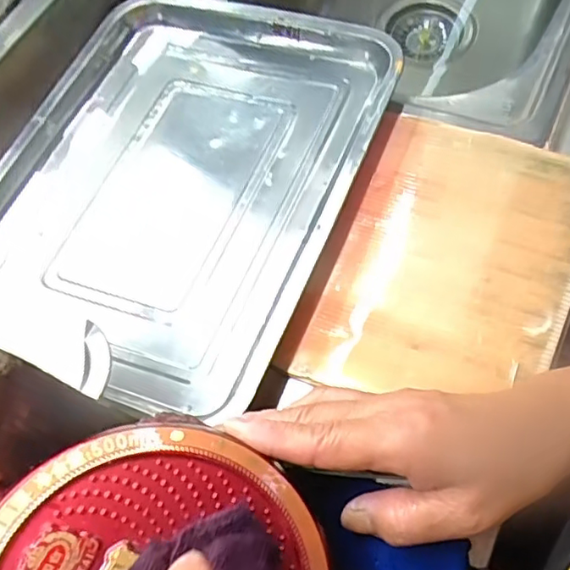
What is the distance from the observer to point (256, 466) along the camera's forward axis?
0.767ft

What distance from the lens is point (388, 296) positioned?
14.99 inches

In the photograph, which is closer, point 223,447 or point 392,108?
point 223,447

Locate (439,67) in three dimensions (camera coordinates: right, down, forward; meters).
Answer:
(0.163, -0.223, 0.626)

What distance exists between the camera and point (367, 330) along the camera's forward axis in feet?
1.209

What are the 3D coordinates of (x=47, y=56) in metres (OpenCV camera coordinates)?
(-0.199, -0.191, 0.564)

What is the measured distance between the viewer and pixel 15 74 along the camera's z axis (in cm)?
54.4

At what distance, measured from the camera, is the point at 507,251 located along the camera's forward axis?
1.237 feet

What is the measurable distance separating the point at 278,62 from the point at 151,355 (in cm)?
27.1

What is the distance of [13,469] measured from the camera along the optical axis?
25.1 cm

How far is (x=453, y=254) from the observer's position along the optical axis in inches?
15.15

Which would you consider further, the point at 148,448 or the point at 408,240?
the point at 408,240

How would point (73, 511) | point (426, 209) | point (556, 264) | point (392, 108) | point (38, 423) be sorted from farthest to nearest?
point (392, 108), point (426, 209), point (556, 264), point (38, 423), point (73, 511)

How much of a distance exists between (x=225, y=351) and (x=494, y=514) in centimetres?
20.9

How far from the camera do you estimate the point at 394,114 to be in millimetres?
464

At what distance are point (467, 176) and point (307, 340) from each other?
0.168m

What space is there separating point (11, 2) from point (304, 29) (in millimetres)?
257

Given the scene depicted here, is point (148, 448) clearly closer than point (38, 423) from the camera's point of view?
Yes

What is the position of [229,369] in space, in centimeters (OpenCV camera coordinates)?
(-3.4, 5.4, 37.6)

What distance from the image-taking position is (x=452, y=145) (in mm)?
433

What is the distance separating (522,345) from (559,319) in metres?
0.029

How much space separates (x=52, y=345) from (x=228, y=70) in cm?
27.0

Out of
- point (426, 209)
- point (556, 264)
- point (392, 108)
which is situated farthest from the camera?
point (392, 108)
